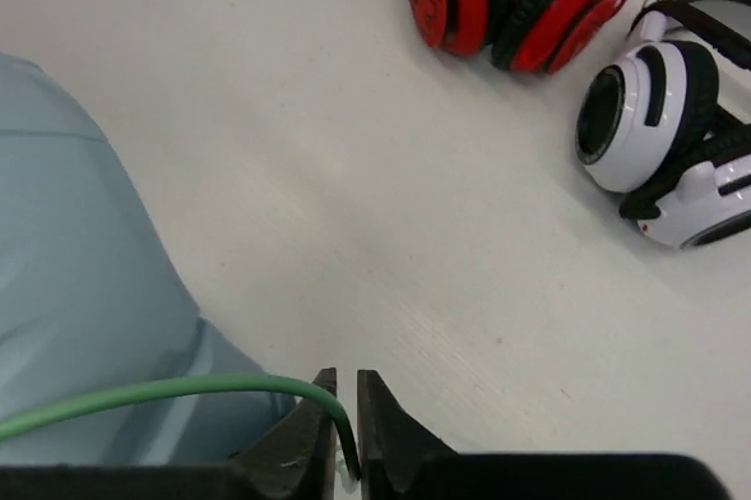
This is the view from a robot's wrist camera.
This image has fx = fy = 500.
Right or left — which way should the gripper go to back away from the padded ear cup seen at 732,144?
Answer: left
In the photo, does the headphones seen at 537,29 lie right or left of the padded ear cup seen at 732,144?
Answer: left
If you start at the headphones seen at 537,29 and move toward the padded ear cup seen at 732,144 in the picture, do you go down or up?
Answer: down
